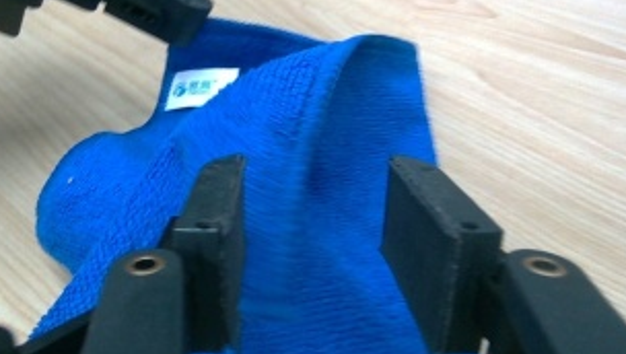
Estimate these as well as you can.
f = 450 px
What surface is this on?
A light wood-grain surface

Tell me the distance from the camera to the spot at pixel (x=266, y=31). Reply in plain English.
Looks like 207 millimetres.

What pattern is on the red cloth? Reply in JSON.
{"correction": "The cloth is blue, not red", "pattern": "none, it is plain"}

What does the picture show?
A crumpled blue cloth with a small white tag lies on a light wood-grain surface, with black gripper fingers in front of it.

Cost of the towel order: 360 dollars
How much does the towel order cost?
The towel order costs 360 dollars.

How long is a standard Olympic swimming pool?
50 metres

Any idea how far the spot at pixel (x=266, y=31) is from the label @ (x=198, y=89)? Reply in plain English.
42 millimetres

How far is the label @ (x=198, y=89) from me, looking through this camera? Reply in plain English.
It's roughly 204 millimetres from the lens.

